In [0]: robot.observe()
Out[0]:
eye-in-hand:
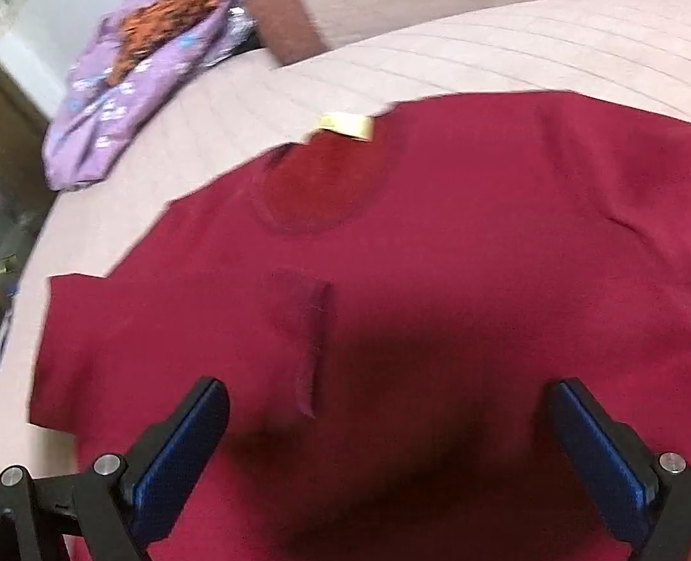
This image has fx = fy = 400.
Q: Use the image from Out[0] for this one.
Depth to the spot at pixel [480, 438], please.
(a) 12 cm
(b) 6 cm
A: a
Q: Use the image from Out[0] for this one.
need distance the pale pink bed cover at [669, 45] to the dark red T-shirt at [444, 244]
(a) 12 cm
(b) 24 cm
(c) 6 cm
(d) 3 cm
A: b
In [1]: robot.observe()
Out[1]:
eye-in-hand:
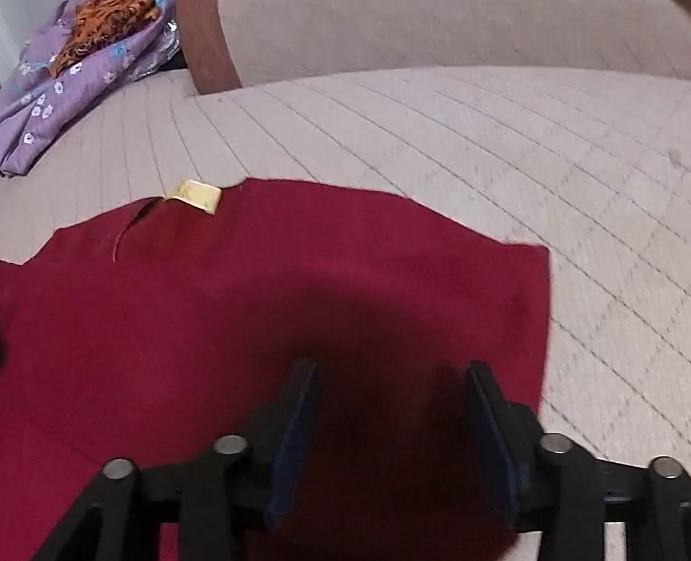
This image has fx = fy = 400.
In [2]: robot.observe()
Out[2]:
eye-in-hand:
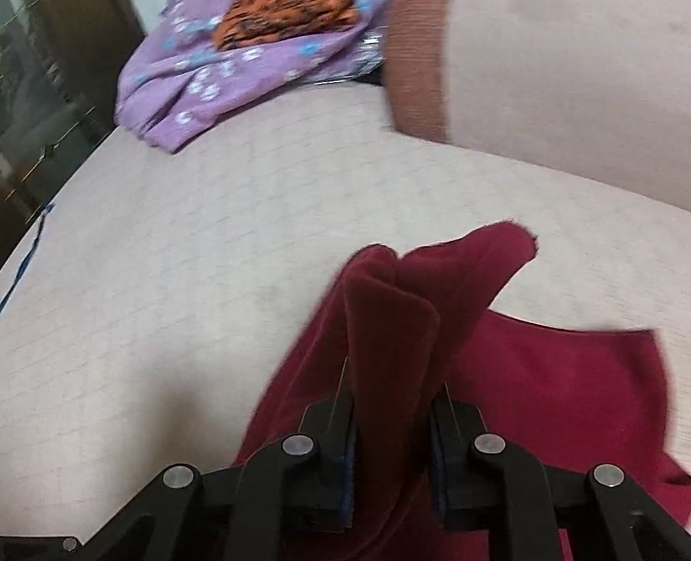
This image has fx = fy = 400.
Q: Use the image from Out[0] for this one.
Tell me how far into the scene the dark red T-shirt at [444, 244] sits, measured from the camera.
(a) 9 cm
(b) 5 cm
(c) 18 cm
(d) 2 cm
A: c
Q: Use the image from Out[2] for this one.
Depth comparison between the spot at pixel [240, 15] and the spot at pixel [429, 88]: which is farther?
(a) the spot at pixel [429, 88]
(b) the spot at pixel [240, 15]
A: b
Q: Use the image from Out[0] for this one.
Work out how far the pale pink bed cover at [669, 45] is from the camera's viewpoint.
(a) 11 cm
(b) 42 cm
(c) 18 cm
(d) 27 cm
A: c
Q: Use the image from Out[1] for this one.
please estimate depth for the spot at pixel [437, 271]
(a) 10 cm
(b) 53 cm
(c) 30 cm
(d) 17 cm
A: d
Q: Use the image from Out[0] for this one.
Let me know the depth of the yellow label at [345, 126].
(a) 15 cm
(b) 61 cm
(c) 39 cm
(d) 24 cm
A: d
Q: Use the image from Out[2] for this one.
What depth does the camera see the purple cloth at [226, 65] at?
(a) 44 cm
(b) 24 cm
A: a
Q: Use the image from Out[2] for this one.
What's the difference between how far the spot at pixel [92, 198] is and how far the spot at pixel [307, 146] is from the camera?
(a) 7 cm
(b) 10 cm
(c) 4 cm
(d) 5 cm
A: a
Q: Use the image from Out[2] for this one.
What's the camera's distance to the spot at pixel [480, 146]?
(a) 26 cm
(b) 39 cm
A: b
